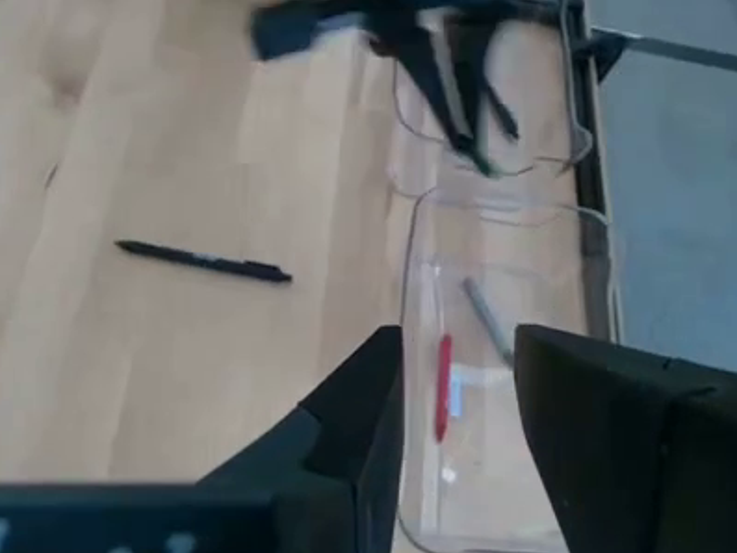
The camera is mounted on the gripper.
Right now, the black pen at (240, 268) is 0.420 metres from the gripper tips.
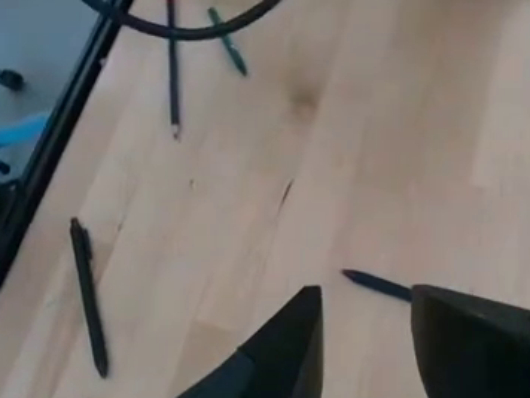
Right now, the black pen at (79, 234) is 0.392 metres from the gripper tips.
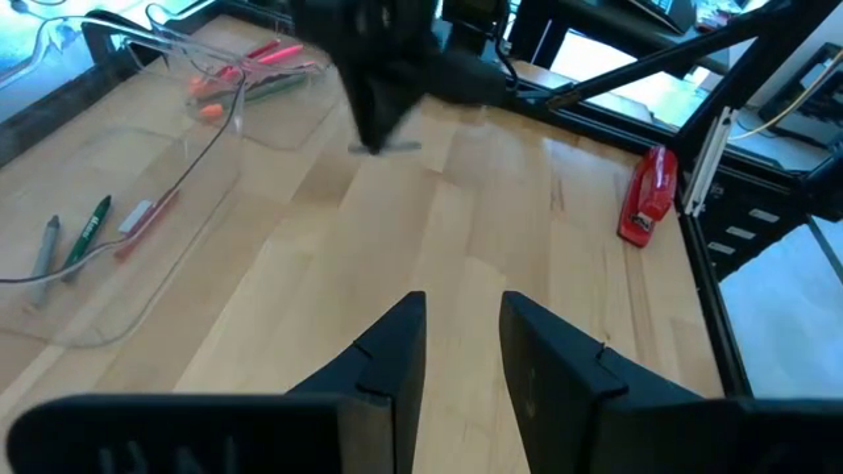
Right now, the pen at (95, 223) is 0.397 metres from the gripper tips.
